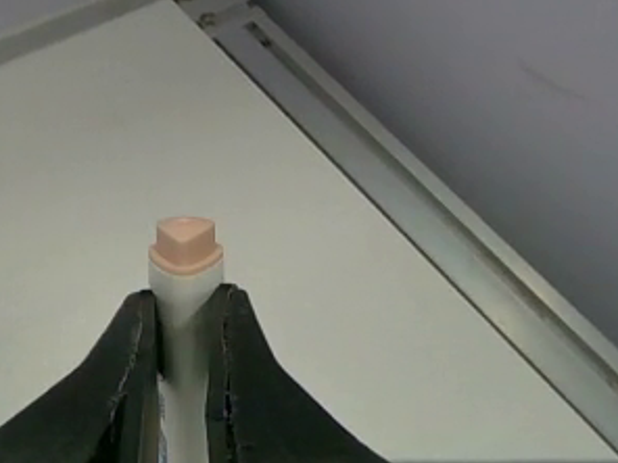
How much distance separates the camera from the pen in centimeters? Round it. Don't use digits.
Thirteen centimetres
